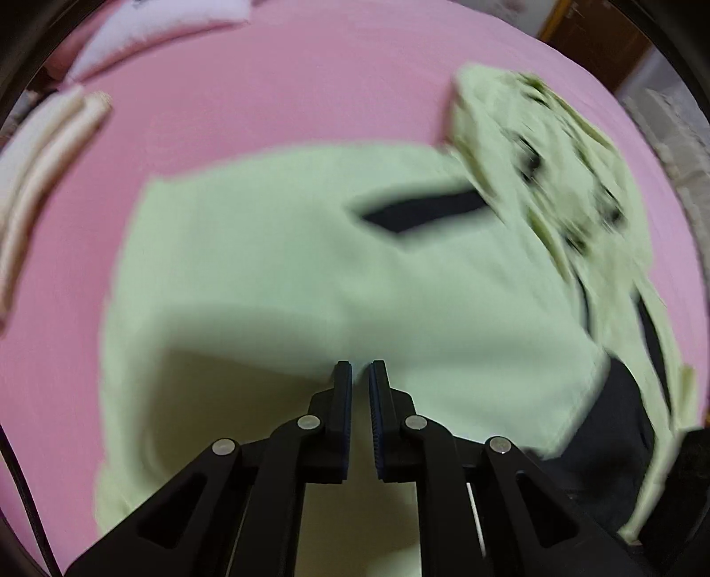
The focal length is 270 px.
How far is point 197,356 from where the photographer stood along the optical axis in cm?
11.5

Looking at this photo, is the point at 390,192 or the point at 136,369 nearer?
the point at 136,369

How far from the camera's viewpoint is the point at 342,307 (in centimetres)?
12.8

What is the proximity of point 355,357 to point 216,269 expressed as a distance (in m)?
0.081

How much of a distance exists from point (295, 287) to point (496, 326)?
10.7cm

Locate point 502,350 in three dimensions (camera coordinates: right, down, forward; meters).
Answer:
(0.082, 0.028, 0.135)

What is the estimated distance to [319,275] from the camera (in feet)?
0.429

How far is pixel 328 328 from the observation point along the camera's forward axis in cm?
12.6

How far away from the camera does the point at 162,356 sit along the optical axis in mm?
111

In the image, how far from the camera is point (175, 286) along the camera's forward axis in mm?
118

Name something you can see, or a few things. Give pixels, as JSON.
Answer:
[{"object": "folded cream towel", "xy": [39, 167]}, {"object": "brown wooden cabinet", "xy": [589, 39]}, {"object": "pink bed", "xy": [284, 75]}]

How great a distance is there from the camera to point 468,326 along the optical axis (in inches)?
5.23

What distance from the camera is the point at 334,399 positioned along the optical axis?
0.091 m

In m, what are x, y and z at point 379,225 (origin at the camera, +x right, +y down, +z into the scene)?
(0.013, -0.040, 0.142)

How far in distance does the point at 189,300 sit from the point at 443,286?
0.421 ft

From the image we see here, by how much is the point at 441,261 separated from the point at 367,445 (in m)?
0.102
